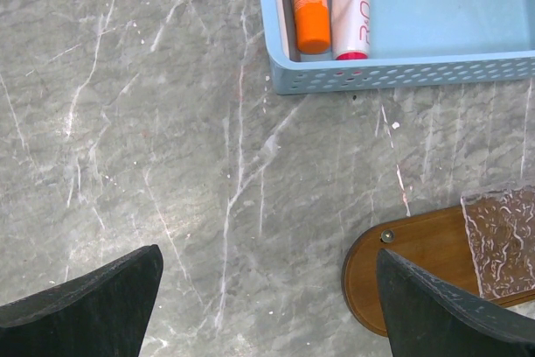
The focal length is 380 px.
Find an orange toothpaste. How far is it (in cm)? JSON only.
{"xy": [315, 25], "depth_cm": 31.9}
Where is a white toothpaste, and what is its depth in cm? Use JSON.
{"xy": [349, 38], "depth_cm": 31.8}
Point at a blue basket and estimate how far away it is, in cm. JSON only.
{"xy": [444, 41], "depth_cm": 36.5}
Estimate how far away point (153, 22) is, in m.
0.33
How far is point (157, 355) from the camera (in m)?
0.32
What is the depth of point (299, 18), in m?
0.32
